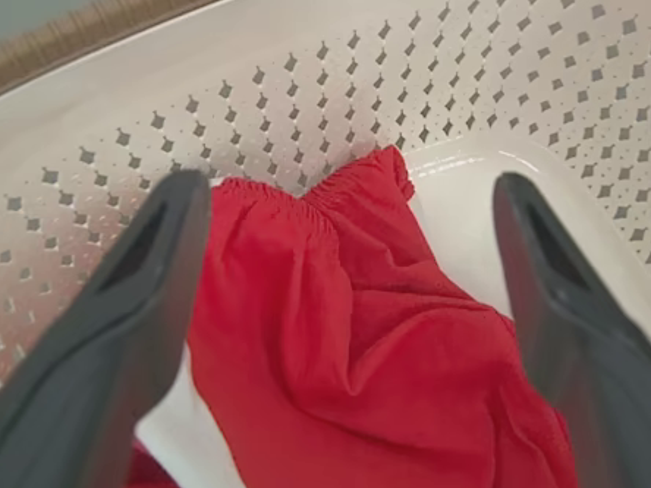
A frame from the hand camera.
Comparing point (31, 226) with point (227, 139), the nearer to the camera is point (31, 226).
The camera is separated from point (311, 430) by 248mm.
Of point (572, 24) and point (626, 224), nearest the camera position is point (572, 24).
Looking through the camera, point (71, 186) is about 225mm away.
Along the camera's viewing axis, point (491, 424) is 266mm out.
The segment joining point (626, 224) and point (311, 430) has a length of 169mm.
